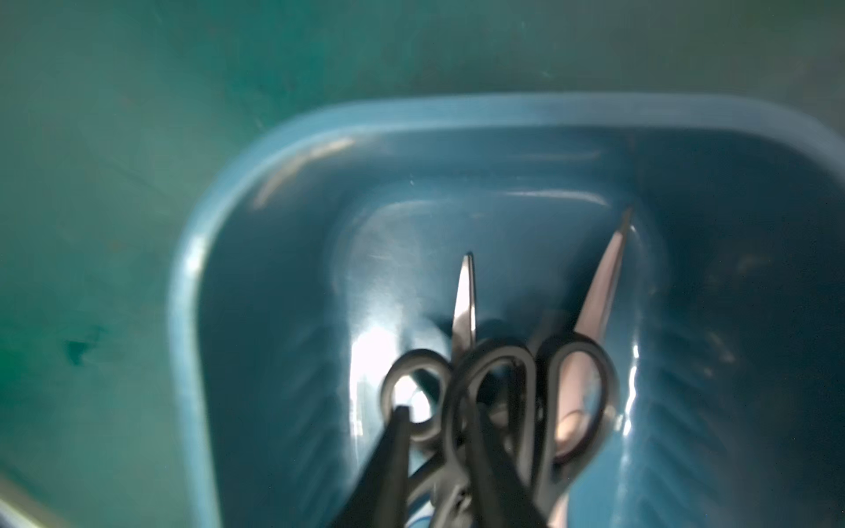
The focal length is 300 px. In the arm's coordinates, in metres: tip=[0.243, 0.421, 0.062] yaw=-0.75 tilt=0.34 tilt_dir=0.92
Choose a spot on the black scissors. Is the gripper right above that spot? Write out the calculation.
Black scissors: at (547, 437)
Going straight down, the gripper lands at: (438, 428)
Offset right in the image ≈ 0.036 m
Offset up in the image ≈ -0.003 m
Image right, in the arm's axes = (cos(yaw), sin(yaw)) = (cos(-0.75), sin(-0.75)) = (0.732, -0.682)
Image up, in the arm's axes = (-sin(yaw), cos(yaw)) = (0.682, 0.732)
Move = offset right × image right + offset up × image up = 0.036 × (0.732, -0.682) + (-0.003) × (0.682, 0.732) = (0.024, -0.027) m
New position = tip + move = (0.243, 0.421) + (0.024, -0.027) = (0.267, 0.394) m
Length of the move = √(0.024² + (-0.027)²) = 0.036 m
Lined up (within 0.02 m)? 0.036 ≥ 0.02, so no
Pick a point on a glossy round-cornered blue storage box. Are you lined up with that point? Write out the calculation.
Glossy round-cornered blue storage box: at (344, 272)
Going straight down, the gripper lands at: (438, 428)
Offset right in the image ≈ -0.041 m
Offset up in the image ≈ 0.042 m
Image right, in the arm's axes = (cos(yaw), sin(yaw)) = (cos(-0.75), sin(-0.75)) = (0.732, -0.682)
Image up, in the arm's axes = (-sin(yaw), cos(yaw)) = (0.682, 0.732)
Move = offset right × image right + offset up × image up = -0.041 × (0.732, -0.682) + 0.042 × (0.682, 0.732) = (-0.001, 0.059) m
New position = tip + move = (0.243, 0.421) + (-0.001, 0.059) = (0.242, 0.480) m
Length of the move = √((-0.001)² + 0.059²) = 0.059 m
Lined up (within 0.02 m)? 0.059 ≥ 0.02, so no
